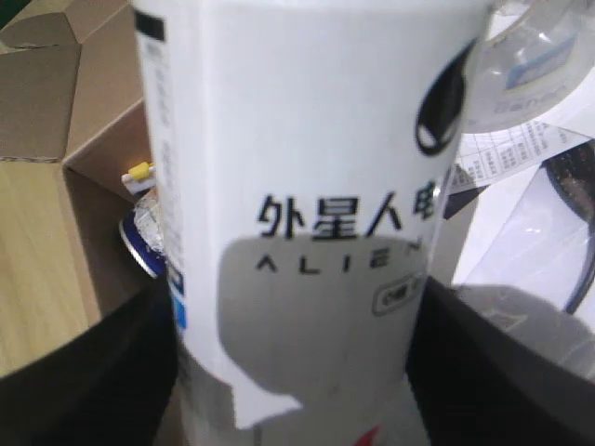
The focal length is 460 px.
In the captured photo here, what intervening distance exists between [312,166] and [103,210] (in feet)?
0.656

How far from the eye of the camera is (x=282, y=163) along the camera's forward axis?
0.066 metres

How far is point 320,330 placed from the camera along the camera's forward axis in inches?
3.18

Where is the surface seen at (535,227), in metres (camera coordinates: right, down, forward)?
(0.103, 0.009, 0.198)

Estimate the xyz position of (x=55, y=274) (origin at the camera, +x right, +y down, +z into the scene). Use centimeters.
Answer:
(-16.3, 4.7, 31.4)

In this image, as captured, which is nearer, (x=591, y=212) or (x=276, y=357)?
(x=276, y=357)

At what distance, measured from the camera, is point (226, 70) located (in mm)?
61

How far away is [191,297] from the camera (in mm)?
84

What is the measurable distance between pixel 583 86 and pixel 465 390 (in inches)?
6.90

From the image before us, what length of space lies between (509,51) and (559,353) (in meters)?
0.121

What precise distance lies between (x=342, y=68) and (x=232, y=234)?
0.030 metres

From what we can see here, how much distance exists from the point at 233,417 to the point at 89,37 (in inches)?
15.35

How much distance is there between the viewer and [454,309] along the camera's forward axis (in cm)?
9.8

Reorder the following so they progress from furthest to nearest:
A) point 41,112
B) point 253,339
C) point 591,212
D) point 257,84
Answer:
point 41,112, point 591,212, point 253,339, point 257,84

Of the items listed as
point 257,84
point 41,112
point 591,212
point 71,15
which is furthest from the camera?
point 71,15

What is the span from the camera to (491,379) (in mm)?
75

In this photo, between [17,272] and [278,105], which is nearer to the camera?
[278,105]

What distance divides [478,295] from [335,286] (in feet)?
0.469

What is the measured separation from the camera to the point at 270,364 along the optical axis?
0.084 m

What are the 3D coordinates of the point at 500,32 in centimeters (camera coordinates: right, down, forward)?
(8.3, -7.1, 18.7)

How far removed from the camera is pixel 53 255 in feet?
1.059

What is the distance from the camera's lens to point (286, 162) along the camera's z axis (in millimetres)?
66
